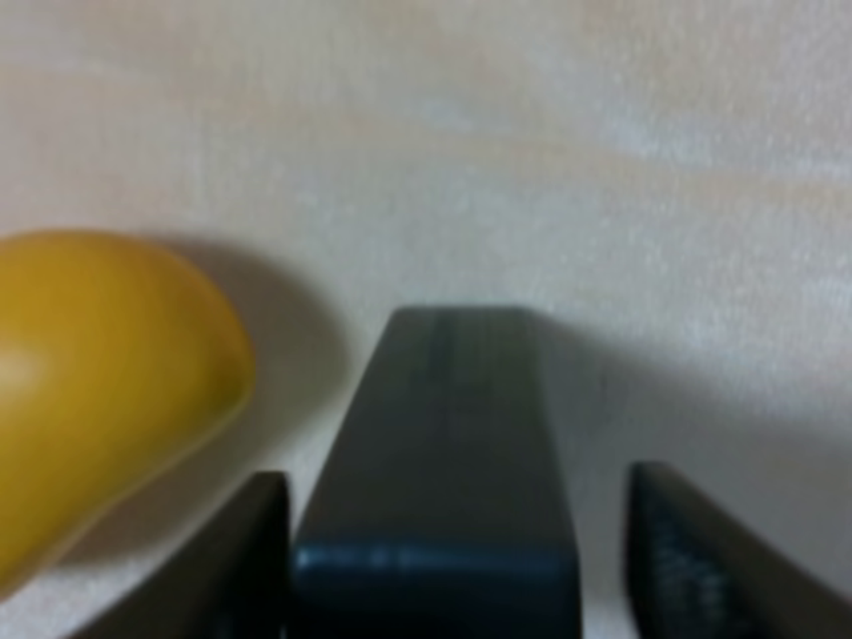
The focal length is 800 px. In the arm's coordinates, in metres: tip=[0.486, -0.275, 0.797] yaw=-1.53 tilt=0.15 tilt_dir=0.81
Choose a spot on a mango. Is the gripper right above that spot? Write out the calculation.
Mango: at (128, 360)
Going straight down, the gripper lands at: (472, 370)
Error right in the picture ~ -0.063 m
Error up in the picture ~ 0.014 m
Picture right, in the arm's axes = (cos(yaw), sin(yaw)) = (cos(-1.53), sin(-1.53)) = (0.041, -0.999)
Picture up, in the arm's axes = (-sin(yaw), cos(yaw)) = (0.999, 0.041)
Move = error right * picture right + error up * picture up = -0.063 * (0.041, -0.999) + 0.014 * (0.999, 0.041) = (0.011, 0.064) m
New position = tip + move = (0.486, -0.275) + (0.011, 0.064) = (0.497, -0.211) m
Distance to move = sqrt(0.011**2 + 0.064**2) = 0.065 m
Lined up (within 0.02 m)? 0.065 >= 0.02, so no
